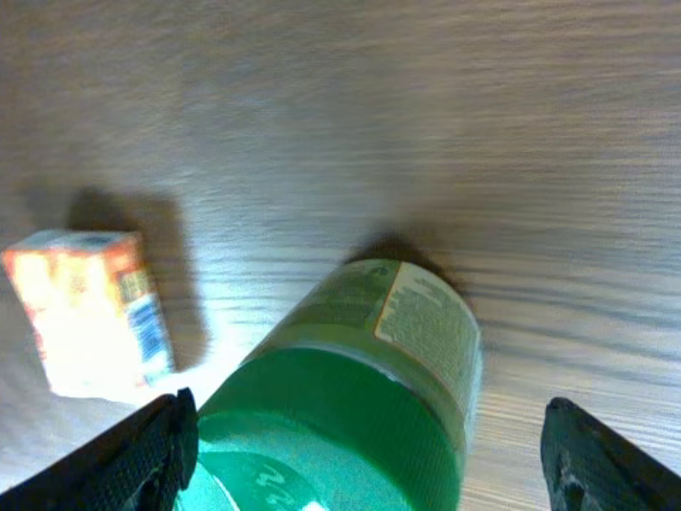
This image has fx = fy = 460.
What's nearer the camera in this picture, the spot at pixel [324, 268] or the spot at pixel [187, 435]?
a. the spot at pixel [324, 268]
b. the spot at pixel [187, 435]
-> b
What's the range from the camera to the spot at pixel [227, 73]?
a. 25 inches
b. 10 inches
c. 6 inches
d. 16 inches
-> c
The spot at pixel [473, 483] vs the spot at pixel [554, 220]: is the first one farther from the camera?
a. Yes
b. No
-> a
Report the point-to-point distance between the spot at pixel [554, 220] and the spot at pixel [324, 268].
a. 2 inches
b. 3 inches
-> b
Estimate the true distance between the spot at pixel [187, 435] and the spot at pixel [227, 73].
a. 5 inches
b. 9 inches
-> a
Using depth, how far is the spot at pixel [122, 26] from the spot at pixel [473, 483]?
a. 15 inches
b. 9 inches
c. 5 inches
-> b
How much distance separates the camera from the spot at pixel [122, 26]?
a. 2 inches
b. 4 inches
c. 1 inch
d. 6 inches
-> d
What is the distance between the camera and the spot at pixel [405, 166]?
a. 3 inches
b. 6 inches
-> b
